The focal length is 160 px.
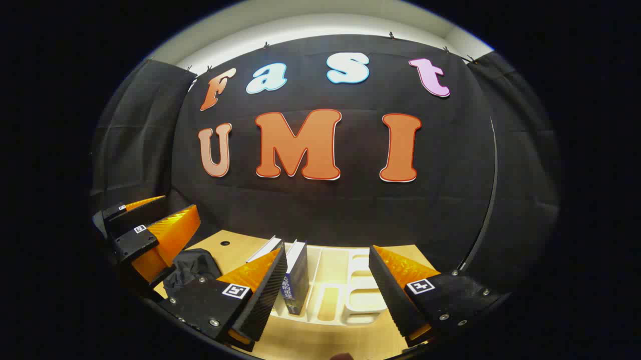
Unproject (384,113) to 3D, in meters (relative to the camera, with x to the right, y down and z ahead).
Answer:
(0.226, -0.292, 0.499)

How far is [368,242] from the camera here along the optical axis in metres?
0.683

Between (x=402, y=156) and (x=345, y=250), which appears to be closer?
(x=345, y=250)

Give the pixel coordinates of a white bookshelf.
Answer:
(345, 294)

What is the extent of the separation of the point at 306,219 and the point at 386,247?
0.406m

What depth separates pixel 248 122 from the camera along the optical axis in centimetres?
60.5

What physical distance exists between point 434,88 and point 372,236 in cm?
78.7

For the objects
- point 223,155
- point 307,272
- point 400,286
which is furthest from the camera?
point 223,155

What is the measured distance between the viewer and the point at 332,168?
59.4 cm

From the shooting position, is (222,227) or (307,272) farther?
(222,227)

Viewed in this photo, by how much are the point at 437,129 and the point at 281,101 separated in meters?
0.633

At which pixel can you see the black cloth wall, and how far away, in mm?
(325,210), 658 mm

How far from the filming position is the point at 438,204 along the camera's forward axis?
1.841 feet

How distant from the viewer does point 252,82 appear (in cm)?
56.2

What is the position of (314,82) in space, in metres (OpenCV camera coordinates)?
(-0.029, -0.456, 0.515)

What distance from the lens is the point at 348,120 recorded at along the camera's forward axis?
531 mm

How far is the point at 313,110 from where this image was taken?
543 millimetres

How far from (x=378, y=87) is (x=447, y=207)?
2.098ft

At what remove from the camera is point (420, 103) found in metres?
0.459

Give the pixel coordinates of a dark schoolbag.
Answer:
(192, 267)
